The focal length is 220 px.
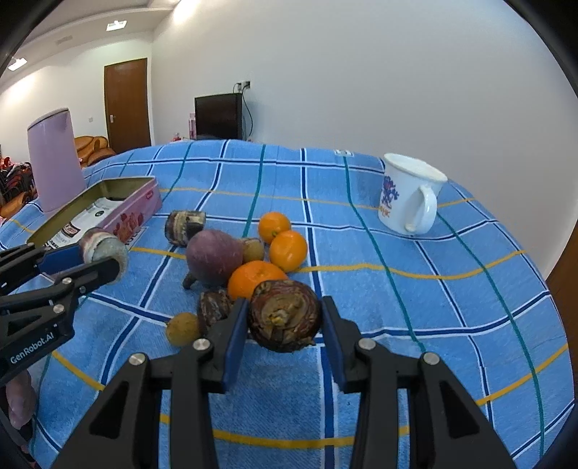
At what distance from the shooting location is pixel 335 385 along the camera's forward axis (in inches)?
4.86

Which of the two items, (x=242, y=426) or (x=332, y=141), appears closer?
(x=242, y=426)

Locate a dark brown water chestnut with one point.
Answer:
(284,316)

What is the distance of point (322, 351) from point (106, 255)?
173mm

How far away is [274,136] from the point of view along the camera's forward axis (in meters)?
1.577

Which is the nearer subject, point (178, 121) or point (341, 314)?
point (341, 314)

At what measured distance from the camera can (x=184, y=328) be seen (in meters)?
0.133

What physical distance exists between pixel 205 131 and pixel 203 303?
7.472ft

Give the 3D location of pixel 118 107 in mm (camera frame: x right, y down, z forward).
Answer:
(-3034, -2576, 2607)

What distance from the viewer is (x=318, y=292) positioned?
0.622 feet

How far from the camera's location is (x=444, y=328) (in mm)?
156

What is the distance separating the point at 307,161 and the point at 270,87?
1.477 meters

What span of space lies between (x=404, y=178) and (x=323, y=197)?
145 millimetres

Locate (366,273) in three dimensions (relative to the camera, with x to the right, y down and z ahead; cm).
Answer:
(8.2, 2.6, 20.6)

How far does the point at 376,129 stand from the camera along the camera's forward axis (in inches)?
41.38

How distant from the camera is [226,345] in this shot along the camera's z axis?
0.252ft

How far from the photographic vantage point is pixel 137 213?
24.9cm
